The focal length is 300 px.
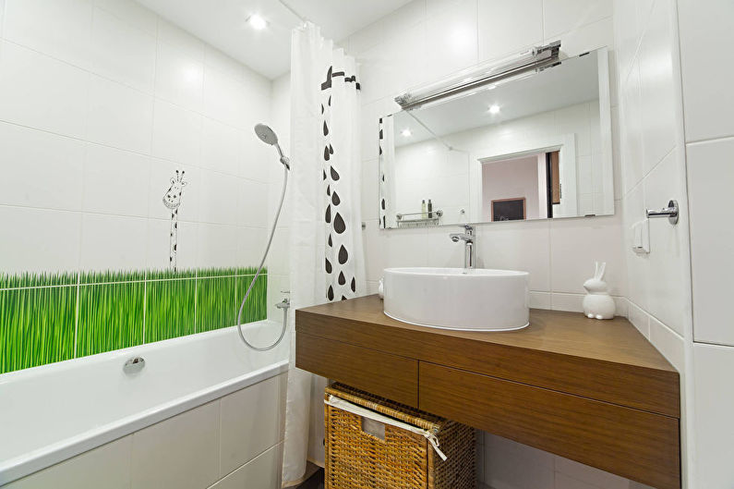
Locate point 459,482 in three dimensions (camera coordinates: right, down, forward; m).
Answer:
(0.35, 0.89, 1.12)

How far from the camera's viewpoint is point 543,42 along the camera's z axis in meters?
1.23

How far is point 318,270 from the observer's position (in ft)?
5.08

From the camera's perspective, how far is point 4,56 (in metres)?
1.26

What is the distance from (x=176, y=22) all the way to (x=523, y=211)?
224cm

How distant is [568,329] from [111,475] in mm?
1478

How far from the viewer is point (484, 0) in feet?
4.48

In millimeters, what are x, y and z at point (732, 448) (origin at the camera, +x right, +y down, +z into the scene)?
(553, 309, 453)

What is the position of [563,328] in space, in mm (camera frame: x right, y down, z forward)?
(600, 256, 913)

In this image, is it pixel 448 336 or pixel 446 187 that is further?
pixel 446 187

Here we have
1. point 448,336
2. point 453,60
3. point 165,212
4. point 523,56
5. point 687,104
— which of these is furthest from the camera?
point 165,212

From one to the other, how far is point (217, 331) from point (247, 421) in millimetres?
820

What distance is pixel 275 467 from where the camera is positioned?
1.46m

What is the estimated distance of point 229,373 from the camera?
1.95m

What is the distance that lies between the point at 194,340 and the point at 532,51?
2259mm

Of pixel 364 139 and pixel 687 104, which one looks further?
pixel 364 139

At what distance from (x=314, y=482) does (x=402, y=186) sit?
1611 millimetres

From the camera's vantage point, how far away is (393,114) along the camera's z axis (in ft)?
5.41

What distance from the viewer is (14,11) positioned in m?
1.28

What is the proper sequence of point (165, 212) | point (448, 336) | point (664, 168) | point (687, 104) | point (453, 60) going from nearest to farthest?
point (687, 104) < point (664, 168) < point (448, 336) < point (453, 60) < point (165, 212)

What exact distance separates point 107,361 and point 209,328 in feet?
1.86

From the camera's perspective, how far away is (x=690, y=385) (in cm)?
50

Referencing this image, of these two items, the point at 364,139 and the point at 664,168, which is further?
the point at 364,139
